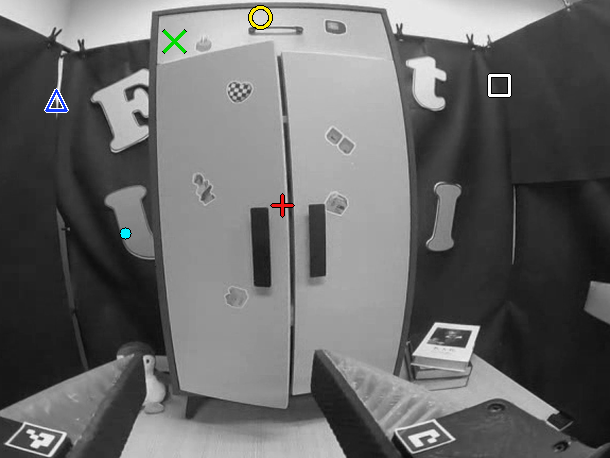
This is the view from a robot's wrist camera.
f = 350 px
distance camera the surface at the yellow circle 575 millimetres
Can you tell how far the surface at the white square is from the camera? 1145 millimetres
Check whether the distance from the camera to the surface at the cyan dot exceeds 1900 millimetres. nope
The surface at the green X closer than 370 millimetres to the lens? nope
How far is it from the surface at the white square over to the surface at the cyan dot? 1599 millimetres
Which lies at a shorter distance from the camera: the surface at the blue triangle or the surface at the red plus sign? the surface at the red plus sign
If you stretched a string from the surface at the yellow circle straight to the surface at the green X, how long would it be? 190 millimetres
